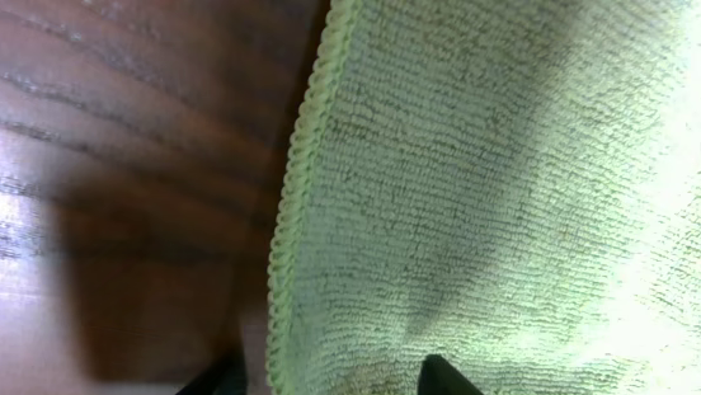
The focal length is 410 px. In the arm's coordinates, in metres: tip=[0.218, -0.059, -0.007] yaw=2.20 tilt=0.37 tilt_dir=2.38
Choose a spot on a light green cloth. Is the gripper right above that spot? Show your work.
Light green cloth: at (504, 236)
Spot straight below the gripper: (324, 375)
Gap right in the image ≈ 0.045 m
Gap up in the image ≈ 0.029 m
Image right, in the arm's axes = (cos(yaw), sin(yaw)) = (cos(2.20), sin(2.20)) = (-0.589, 0.808)
Image up, in the arm's axes = (-sin(yaw), cos(yaw)) = (-0.808, -0.589)
Move = gap right * image right + gap up * image up = 0.045 * (-0.589, 0.808) + 0.029 * (-0.808, -0.589) = (-0.050, 0.019) m
Target = tip + move = (0.218, -0.059) + (-0.050, 0.019) = (0.168, -0.040) m
Distance to move = sqrt((-0.050)^2 + 0.019^2) = 0.053 m
Lined up (within 0.02 m)? 0.053 >= 0.02, so no
